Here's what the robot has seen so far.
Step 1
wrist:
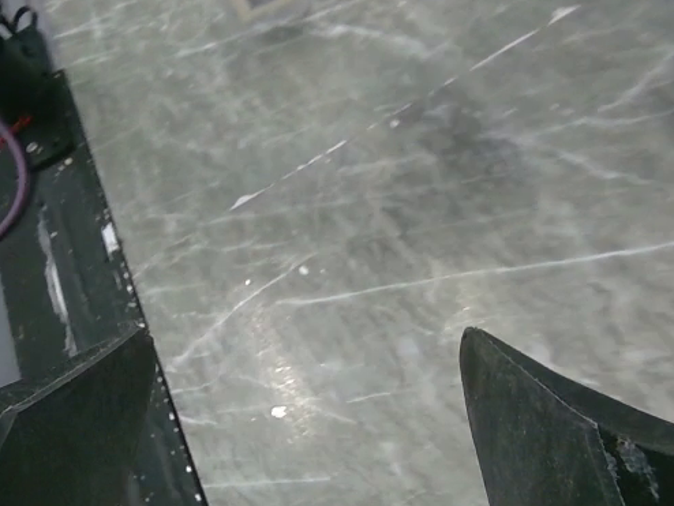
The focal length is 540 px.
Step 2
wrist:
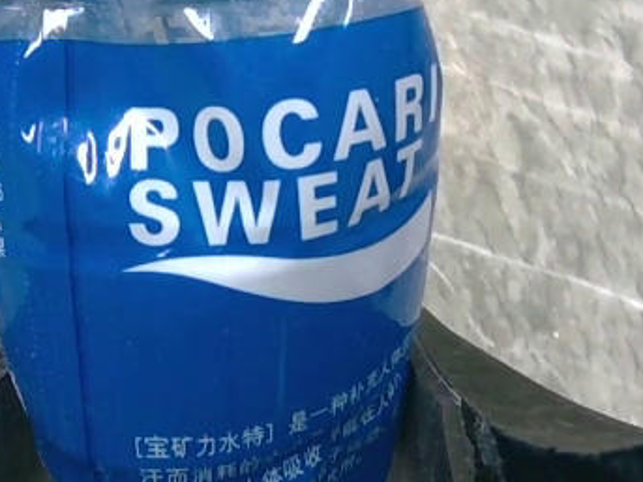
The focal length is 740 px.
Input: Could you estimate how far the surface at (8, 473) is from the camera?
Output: 9 centimetres
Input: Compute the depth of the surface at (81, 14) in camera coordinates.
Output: 6 centimetres
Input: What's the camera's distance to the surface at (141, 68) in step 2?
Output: 6 centimetres
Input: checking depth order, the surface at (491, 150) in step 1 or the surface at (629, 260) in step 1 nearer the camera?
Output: the surface at (629, 260) in step 1
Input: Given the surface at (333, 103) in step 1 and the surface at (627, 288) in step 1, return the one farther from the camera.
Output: the surface at (333, 103) in step 1
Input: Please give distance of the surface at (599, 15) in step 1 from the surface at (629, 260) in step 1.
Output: 21 centimetres
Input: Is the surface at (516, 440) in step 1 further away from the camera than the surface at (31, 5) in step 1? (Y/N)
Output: N
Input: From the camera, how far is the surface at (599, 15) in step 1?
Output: 43 centimetres
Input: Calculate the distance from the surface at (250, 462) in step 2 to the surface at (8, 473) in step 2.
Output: 3 centimetres
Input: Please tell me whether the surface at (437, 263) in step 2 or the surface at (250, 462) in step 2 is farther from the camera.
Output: the surface at (437, 263) in step 2
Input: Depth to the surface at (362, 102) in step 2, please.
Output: 7 centimetres
